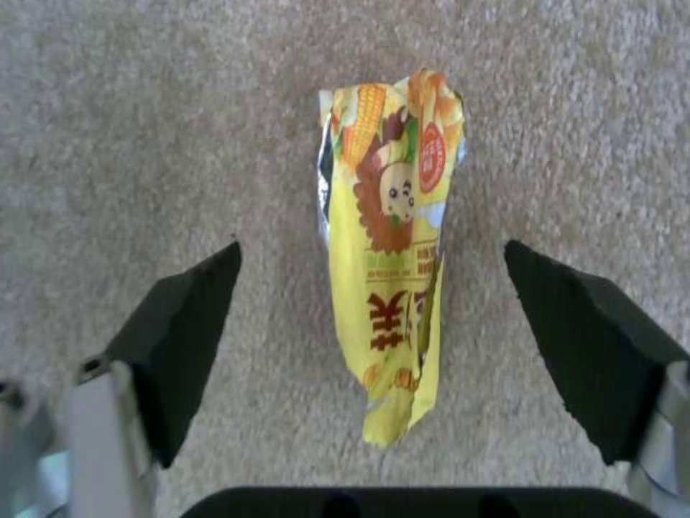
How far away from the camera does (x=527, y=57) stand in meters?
0.15

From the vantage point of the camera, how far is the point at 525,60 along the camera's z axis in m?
0.15

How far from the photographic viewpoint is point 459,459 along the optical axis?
155 millimetres

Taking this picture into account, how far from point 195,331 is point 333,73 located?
0.11 m

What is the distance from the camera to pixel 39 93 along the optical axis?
0.573 feet

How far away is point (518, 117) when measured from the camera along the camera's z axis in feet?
0.51

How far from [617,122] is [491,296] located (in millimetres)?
79

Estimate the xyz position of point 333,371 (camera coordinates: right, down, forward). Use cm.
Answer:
(-0.5, 3.8, 16.0)

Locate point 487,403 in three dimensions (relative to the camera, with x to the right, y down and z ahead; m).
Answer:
(0.064, 0.048, 0.154)

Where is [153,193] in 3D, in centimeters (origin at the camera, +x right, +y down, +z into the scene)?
(-9.3, -2.5, 16.9)

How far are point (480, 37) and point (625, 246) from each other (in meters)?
0.09

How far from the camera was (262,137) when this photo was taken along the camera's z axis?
164 mm

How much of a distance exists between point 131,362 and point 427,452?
127mm

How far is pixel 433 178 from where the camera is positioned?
0.389 ft

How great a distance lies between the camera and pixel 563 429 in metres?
0.15

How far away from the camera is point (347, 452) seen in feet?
0.52

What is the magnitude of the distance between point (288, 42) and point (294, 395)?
0.408 feet

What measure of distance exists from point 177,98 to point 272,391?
11.5 cm
